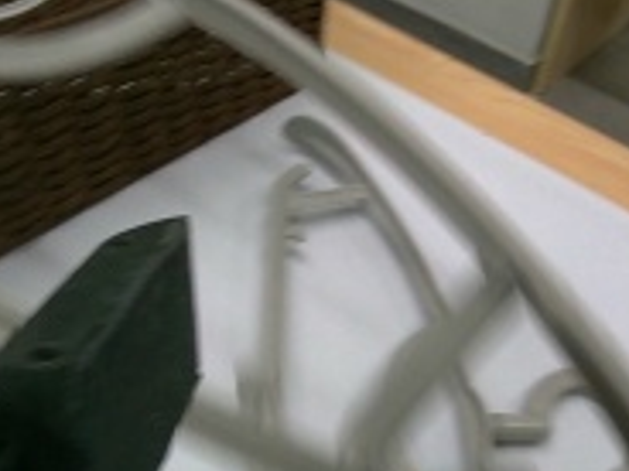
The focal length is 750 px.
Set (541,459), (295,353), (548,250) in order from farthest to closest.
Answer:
(548,250)
(295,353)
(541,459)

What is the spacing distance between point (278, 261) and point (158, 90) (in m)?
0.116

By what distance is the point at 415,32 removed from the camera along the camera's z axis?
1.694 meters

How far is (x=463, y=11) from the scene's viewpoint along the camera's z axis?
5.383 ft

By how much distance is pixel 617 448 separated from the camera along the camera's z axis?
13.32 inches

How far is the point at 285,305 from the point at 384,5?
1496mm

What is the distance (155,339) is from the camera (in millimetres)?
84

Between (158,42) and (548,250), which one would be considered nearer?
(158,42)

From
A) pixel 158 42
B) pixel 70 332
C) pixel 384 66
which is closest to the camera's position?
pixel 70 332

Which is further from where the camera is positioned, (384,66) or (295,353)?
(384,66)

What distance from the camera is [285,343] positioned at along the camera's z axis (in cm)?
37.2

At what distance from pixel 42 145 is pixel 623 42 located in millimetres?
1793

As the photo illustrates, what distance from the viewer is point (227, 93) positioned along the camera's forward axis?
466mm

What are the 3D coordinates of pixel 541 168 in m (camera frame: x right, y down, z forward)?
(0.152, -0.044, 0.483)

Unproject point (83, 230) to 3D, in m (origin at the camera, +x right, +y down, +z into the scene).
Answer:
(-0.125, -0.003, 0.419)

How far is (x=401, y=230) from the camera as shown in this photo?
42.1 centimetres

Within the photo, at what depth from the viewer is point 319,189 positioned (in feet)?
1.490

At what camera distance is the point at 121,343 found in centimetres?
7.5

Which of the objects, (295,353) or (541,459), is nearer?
(541,459)

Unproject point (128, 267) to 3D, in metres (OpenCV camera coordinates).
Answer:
(-0.020, 0.004, 0.084)

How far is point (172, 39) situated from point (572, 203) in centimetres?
26.1

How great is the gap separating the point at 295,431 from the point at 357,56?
356mm
